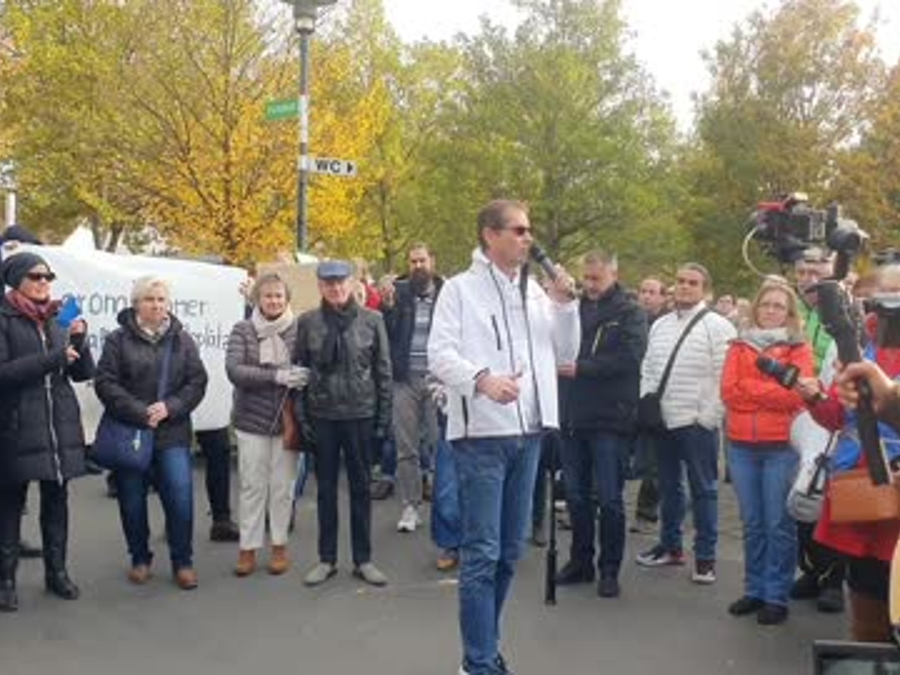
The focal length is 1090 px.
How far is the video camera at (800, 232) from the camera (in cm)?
334.6
